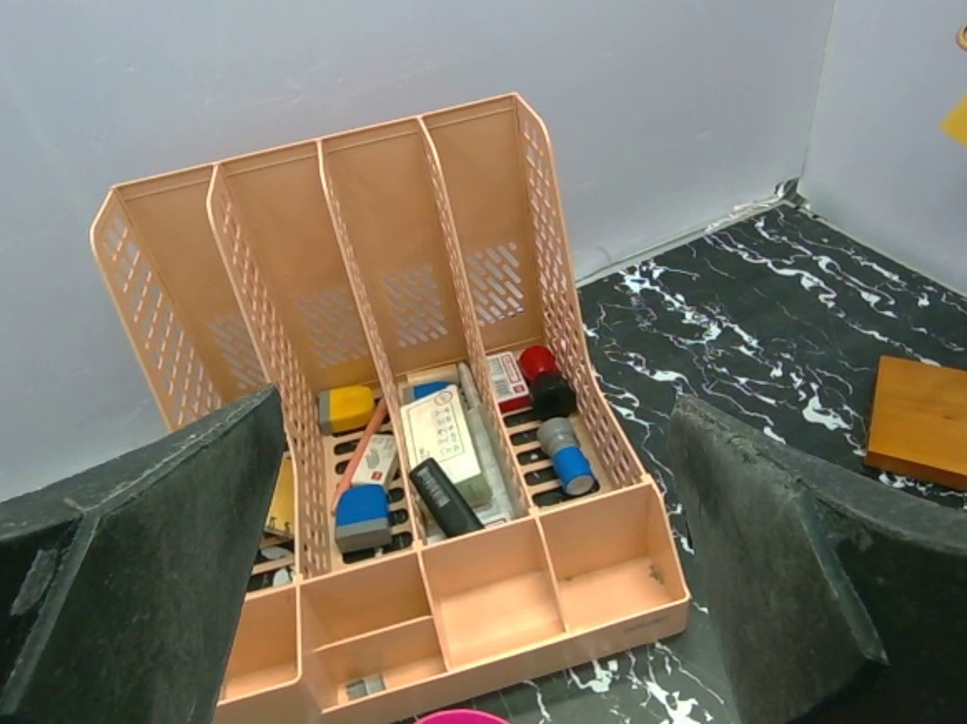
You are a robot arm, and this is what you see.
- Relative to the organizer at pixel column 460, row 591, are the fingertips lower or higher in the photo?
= higher
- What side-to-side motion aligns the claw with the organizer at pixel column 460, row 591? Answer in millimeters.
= 13 left
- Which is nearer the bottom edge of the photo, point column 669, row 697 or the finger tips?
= point column 669, row 697
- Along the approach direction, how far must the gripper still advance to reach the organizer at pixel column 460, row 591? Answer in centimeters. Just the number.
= 7.1
